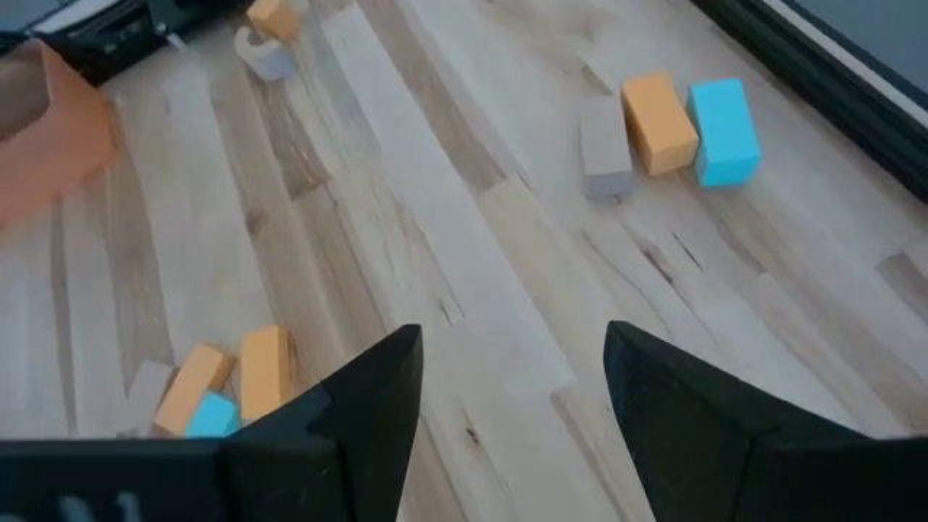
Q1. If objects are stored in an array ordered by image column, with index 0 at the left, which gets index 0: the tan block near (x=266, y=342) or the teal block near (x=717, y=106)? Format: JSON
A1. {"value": "the tan block"}

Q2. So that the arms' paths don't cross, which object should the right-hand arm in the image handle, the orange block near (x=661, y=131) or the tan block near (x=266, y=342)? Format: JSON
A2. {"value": "the orange block"}

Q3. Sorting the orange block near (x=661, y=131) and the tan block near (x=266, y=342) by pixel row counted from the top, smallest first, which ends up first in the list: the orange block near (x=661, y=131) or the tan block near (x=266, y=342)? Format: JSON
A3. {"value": "the orange block"}

